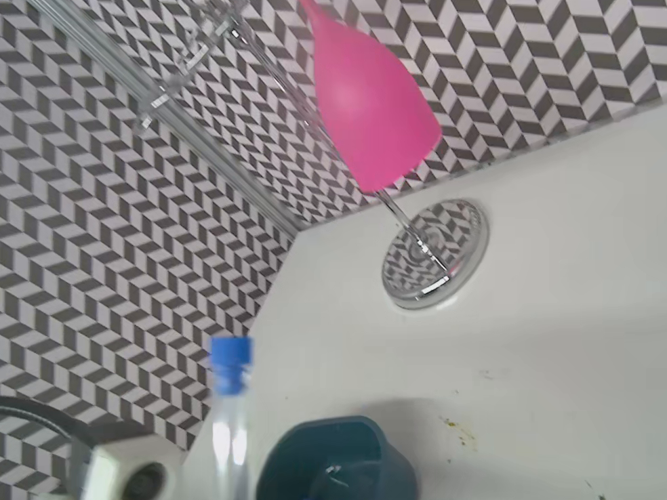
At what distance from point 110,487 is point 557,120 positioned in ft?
1.76

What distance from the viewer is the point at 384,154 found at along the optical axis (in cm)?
38.8

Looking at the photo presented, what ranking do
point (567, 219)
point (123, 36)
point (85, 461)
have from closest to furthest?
1. point (85, 461)
2. point (567, 219)
3. point (123, 36)

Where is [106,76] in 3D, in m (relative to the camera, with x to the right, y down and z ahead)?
(-0.363, -0.256, 0.771)

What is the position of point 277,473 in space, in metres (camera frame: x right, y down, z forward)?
(-0.054, 0.208, 0.436)

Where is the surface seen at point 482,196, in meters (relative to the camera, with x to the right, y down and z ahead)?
(0.184, -0.058, 0.555)

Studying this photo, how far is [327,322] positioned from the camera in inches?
24.63

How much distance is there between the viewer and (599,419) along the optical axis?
1.013 ft

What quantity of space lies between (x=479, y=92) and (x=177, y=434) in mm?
657

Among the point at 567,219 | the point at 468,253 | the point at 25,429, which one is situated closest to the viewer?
the point at 567,219

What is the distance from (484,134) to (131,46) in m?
0.55

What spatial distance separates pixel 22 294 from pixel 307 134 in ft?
1.51

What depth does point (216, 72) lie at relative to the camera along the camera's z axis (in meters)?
0.72

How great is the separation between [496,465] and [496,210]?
0.28 metres

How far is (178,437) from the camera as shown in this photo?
0.74 metres

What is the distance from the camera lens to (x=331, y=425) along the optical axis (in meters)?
0.40

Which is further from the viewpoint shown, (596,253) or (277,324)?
(277,324)

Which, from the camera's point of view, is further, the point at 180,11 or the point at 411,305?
the point at 180,11

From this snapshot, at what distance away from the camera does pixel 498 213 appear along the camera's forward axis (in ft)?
1.71

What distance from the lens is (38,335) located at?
0.64m

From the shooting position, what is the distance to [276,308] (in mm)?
750

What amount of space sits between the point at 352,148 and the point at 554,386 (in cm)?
24.2

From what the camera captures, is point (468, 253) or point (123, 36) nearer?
point (468, 253)
